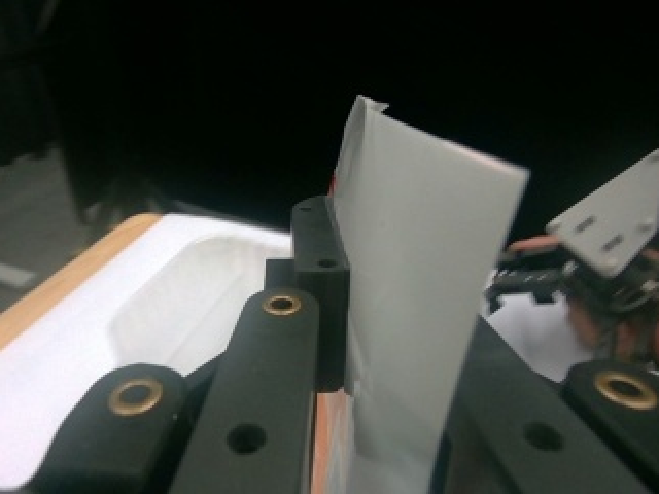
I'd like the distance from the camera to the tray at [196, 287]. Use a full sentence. The depth at the tray at [196, 287] is 0.37 meters.
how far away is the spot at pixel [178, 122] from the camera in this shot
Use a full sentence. The photo places the spot at pixel [178, 122] at a depth of 1.23 meters.
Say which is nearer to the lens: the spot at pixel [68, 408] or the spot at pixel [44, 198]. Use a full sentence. The spot at pixel [68, 408] and the spot at pixel [44, 198] differ in depth, and the closer of them is the spot at pixel [68, 408].
